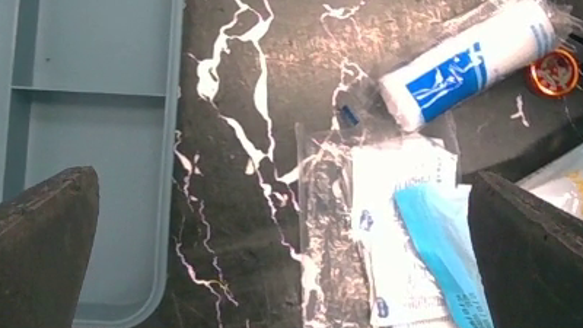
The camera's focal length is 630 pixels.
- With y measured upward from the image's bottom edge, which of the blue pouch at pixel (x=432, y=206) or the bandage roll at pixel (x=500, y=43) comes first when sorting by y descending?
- The bandage roll.
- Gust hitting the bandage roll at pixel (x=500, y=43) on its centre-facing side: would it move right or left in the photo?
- Right.
